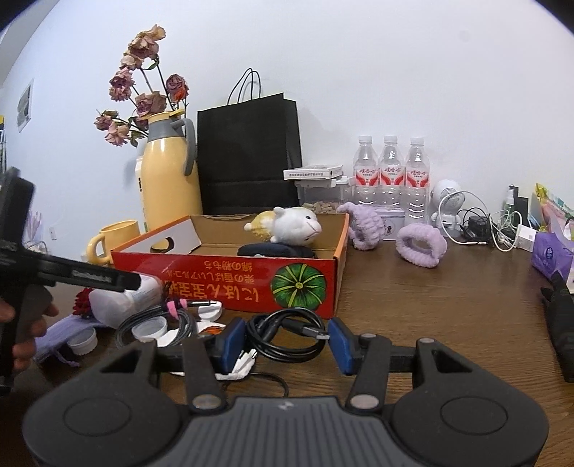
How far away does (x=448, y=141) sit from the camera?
1.828 ft

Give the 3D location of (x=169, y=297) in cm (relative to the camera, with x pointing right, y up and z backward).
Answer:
(-15.8, -8.3, -32.8)

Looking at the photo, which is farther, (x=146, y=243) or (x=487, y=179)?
(x=487, y=179)

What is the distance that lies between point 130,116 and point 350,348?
1.08 metres

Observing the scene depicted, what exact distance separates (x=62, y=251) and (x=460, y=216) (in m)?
1.96

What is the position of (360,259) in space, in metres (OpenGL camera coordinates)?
(0.125, -0.043, -0.441)

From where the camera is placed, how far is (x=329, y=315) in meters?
0.28

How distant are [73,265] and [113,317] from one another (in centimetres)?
11.6

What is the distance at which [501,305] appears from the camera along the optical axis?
0.26 meters

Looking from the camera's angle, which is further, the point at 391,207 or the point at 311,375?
the point at 391,207

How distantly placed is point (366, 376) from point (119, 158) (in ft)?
3.71

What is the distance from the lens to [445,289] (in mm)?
321

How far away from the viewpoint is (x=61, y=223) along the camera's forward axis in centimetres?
116.3

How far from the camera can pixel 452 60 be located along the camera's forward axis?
1.596ft

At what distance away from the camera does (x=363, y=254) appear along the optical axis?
466mm

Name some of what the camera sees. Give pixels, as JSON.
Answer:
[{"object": "coiled black cable", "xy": [287, 335]}]

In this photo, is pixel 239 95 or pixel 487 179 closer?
pixel 487 179

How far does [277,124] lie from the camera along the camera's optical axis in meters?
0.57
